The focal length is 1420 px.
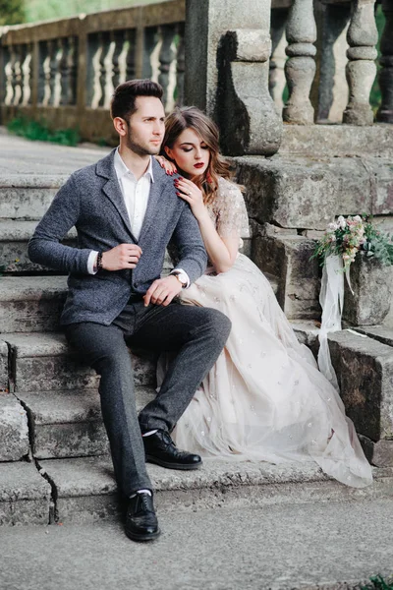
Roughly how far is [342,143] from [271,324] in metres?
1.95

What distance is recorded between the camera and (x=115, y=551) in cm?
518

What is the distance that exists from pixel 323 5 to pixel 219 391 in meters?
4.39

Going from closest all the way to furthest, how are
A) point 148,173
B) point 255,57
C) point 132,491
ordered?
point 132,491
point 148,173
point 255,57

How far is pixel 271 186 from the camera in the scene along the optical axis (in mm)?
7218

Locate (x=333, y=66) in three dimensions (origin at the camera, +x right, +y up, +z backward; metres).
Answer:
(0.96, 1.61, -9.96)

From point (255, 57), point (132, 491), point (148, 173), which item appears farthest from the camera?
point (255, 57)

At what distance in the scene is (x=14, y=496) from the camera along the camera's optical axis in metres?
5.39

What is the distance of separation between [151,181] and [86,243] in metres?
0.42

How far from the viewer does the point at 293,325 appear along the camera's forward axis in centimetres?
703

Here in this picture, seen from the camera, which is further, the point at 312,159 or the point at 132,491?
the point at 312,159

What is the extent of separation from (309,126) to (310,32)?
1.83 feet

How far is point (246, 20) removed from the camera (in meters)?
7.91

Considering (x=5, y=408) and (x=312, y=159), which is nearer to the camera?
(x=5, y=408)

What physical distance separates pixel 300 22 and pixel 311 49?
6.9 inches

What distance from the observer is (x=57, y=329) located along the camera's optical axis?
6.76 metres

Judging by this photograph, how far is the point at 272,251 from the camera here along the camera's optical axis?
24.0ft

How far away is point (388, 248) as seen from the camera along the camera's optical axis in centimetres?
669

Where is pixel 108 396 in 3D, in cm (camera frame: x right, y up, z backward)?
(-35, -40, -564)

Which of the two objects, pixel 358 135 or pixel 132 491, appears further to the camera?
pixel 358 135

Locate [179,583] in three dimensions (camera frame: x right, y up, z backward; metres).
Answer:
(-0.06, -0.99, -4.84)

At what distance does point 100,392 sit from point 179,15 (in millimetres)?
5516

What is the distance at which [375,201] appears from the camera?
7.67 meters
